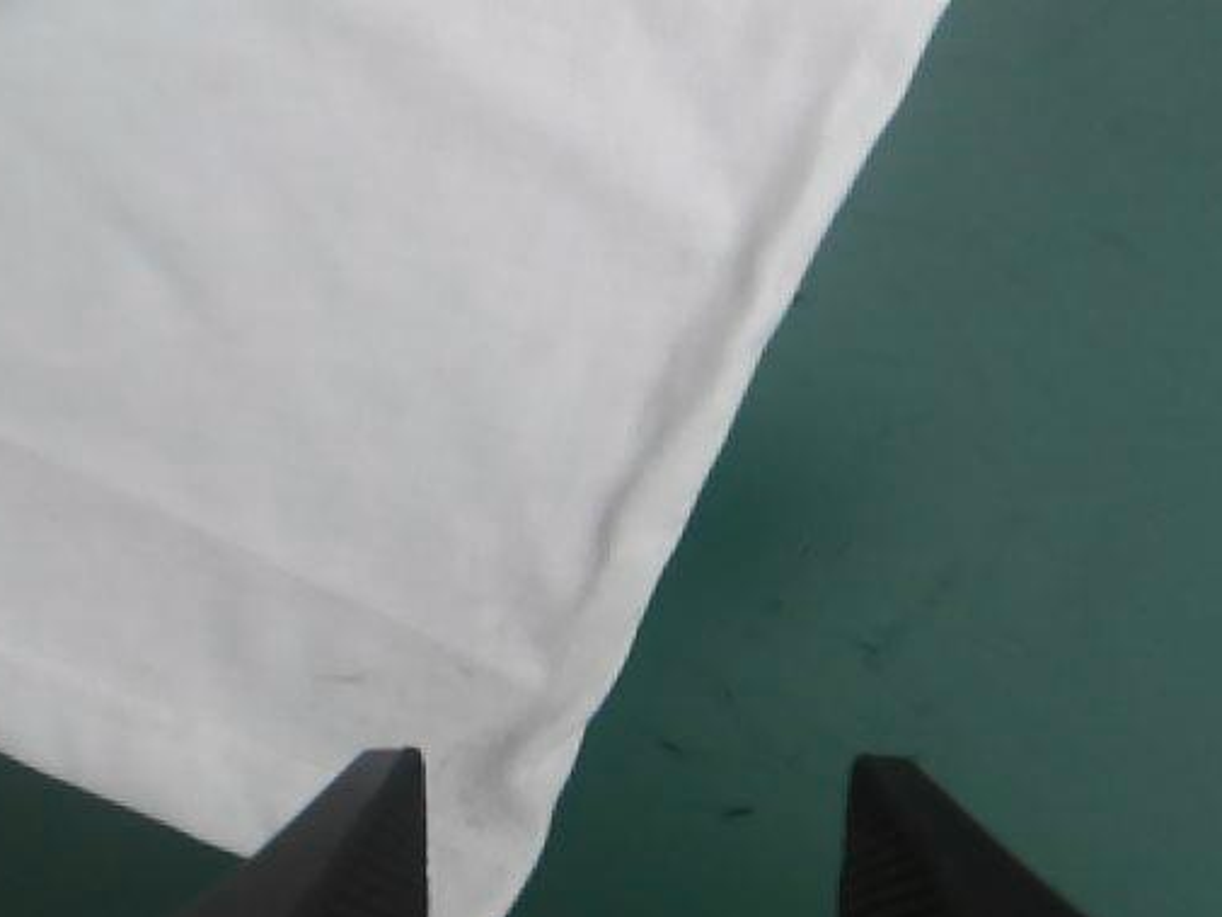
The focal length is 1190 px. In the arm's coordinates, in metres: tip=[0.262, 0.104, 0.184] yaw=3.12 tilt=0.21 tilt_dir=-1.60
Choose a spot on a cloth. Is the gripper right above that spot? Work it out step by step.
Cloth: pixel (310, 339)
Going straight down, the gripper lands at: (627, 619)
Gap right in the image ≈ -0.056 m
Gap up in the image ≈ 0.049 m
Image right, in the arm's axes = (cos(yaw), sin(yaw)) = (cos(3.12), sin(3.12)) = (-1.000, 0.022)
Image up, in the arm's axes = (-sin(yaw), cos(yaw)) = (-0.022, -1.000)
Move = gap right * image right + gap up * image up = -0.056 * (-1.000, 0.022) + 0.049 * (-0.022, -1.000) = (0.055, -0.050) m
New position = tip + move = (0.262, 0.104) + (0.055, -0.050) = (0.317, 0.054) m
Distance to move = sqrt(0.055^2 + (-0.050)^2) = 0.074 m
Lined up (within 0.02 m)? 0.074 >= 0.02, so no
